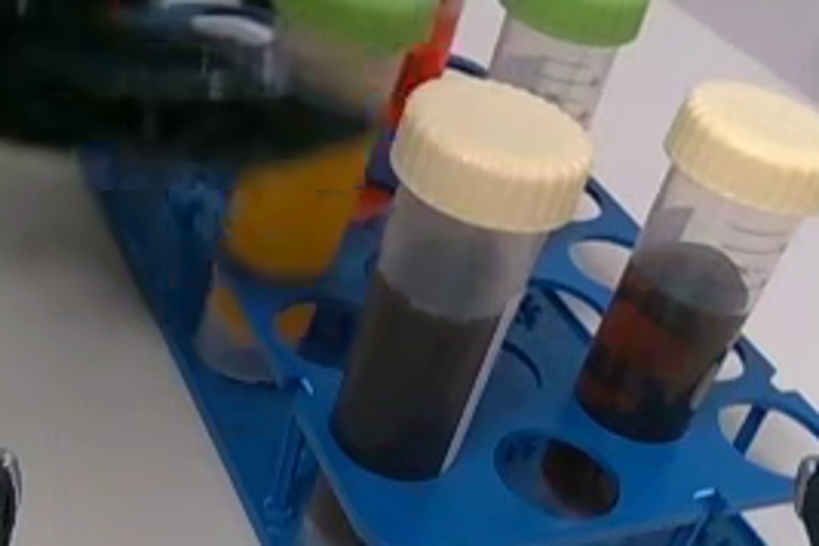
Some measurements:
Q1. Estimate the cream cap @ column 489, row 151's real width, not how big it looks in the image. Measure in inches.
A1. The true width of the cream cap @ column 489, row 151 is 1.3 in.

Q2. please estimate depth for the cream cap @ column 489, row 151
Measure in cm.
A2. The distance between the lens and the cream cap @ column 489, row 151 is 20.6 cm.

